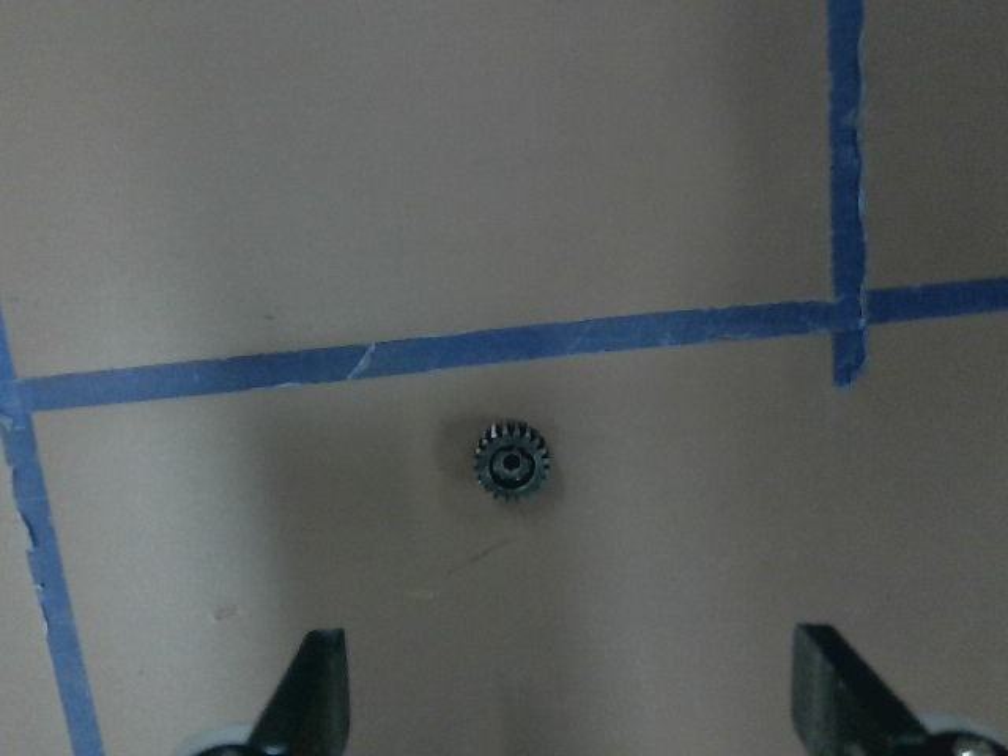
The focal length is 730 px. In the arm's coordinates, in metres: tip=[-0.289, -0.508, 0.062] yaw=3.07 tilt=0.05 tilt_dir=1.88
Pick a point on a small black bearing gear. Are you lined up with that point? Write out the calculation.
Small black bearing gear: pixel (511, 463)
Where the gripper would land: (547, 541)
Offset right in the picture ≈ -0.011 m
Offset up in the picture ≈ 0.025 m
Picture right, in the arm's axes = (cos(yaw), sin(yaw)) = (cos(3.07), sin(3.07)) = (-0.997, 0.072)
Picture up, in the arm's axes = (-sin(yaw), cos(yaw)) = (-0.072, -0.997)
Move = offset right × picture right + offset up × picture up = -0.011 × (-0.997, 0.072) + 0.025 × (-0.072, -0.997) = (0.009, -0.026) m
Goal = tip + move = (-0.289, -0.508) + (0.009, -0.026) = (-0.280, -0.534) m
Length of the move = √(0.009² + (-0.026)²) = 0.028 m
Lined up (within 0.02 m)? 0.028 ≥ 0.02, so no
